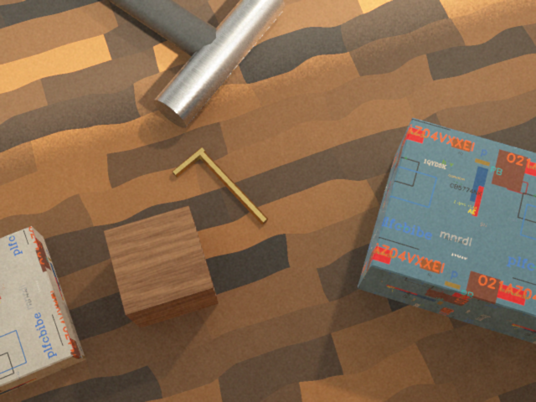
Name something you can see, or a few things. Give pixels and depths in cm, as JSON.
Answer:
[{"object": "hex key", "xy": [223, 179], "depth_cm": 47.9}]

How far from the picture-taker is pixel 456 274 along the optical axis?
40.0cm

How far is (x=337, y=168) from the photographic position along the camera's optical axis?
486 mm

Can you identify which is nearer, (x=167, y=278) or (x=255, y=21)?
(x=167, y=278)

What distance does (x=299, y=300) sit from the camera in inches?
18.09

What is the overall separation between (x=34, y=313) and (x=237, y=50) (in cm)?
21.0

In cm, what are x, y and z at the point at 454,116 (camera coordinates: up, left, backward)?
(5.7, -12.6, -49.8)

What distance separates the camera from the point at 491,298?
39.6cm

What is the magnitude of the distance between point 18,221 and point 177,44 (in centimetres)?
15.6

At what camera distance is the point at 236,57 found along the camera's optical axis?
49.0 centimetres

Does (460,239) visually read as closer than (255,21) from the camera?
Yes

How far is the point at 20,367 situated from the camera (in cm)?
42.0

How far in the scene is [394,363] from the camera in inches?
17.63

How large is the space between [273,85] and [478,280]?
0.642 feet

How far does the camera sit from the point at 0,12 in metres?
0.522

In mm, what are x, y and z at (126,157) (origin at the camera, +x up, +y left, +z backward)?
(29, 93, -489)

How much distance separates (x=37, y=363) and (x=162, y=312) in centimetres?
7.6

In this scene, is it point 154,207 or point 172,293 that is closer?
point 172,293
